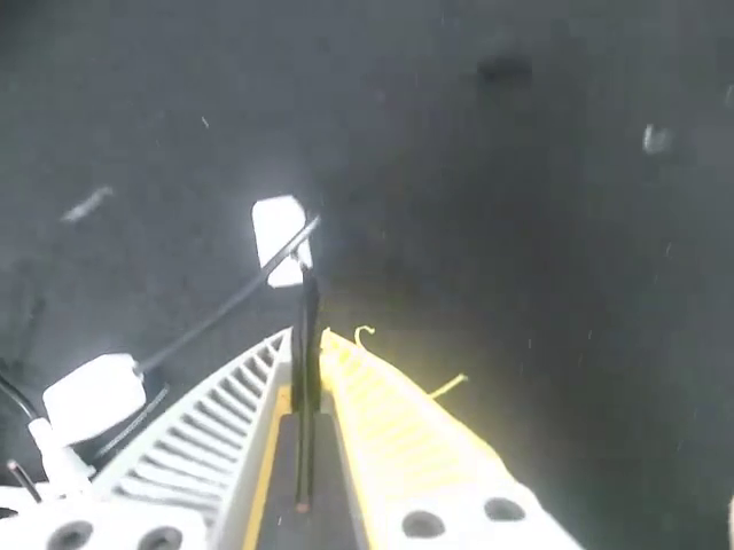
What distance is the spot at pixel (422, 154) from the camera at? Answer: Estimated at 30.5 centimeters.
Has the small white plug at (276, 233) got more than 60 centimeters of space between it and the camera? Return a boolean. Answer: false
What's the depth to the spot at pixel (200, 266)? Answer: It's roughly 30.5 centimeters from the lens.
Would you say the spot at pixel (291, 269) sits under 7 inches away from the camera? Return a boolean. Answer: false
